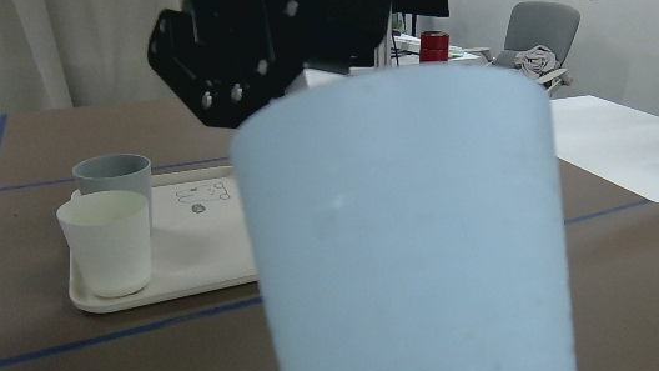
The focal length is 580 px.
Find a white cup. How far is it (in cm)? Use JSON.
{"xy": [104, 224], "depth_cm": 50.5}
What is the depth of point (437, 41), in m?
1.242
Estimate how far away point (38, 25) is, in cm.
147.0
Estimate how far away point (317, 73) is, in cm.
17.8
